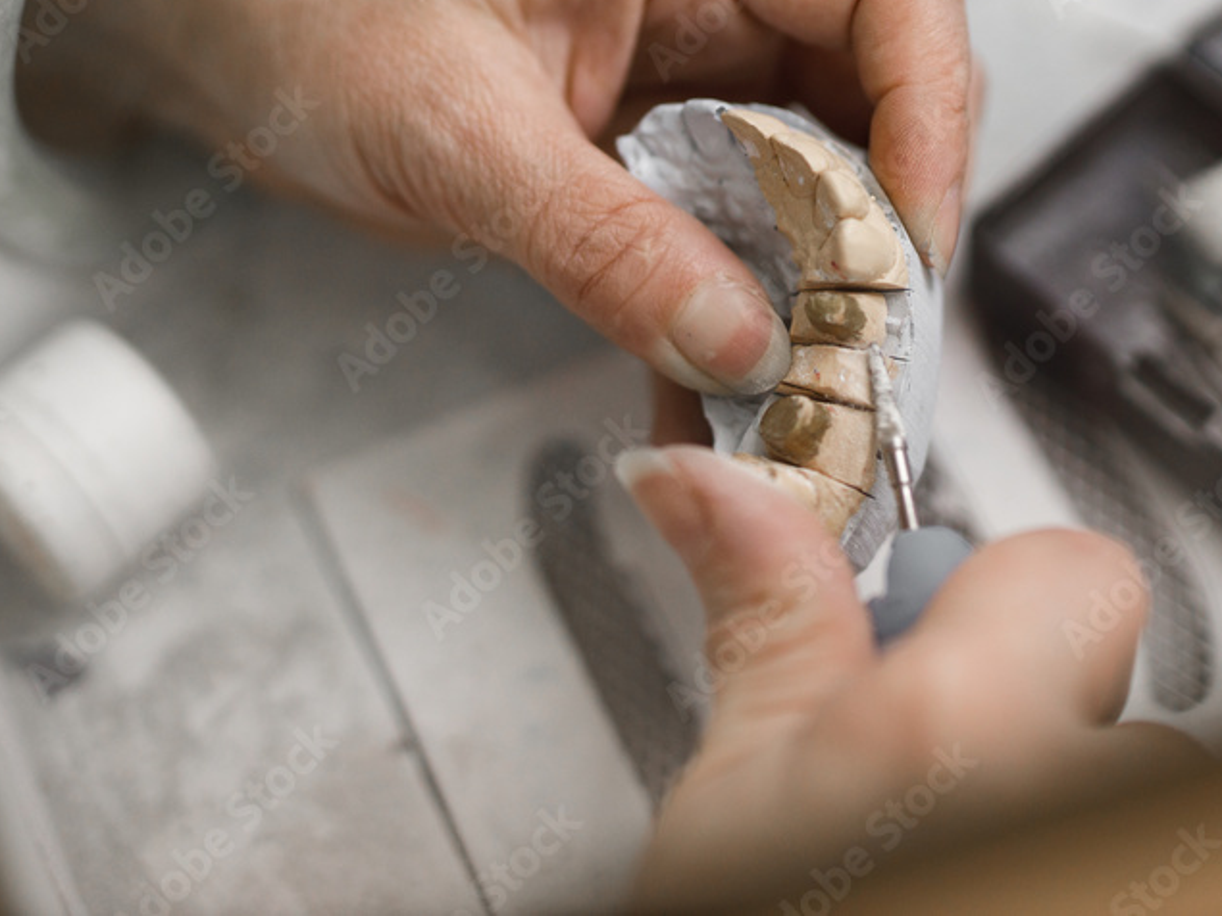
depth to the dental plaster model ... 6.7 in
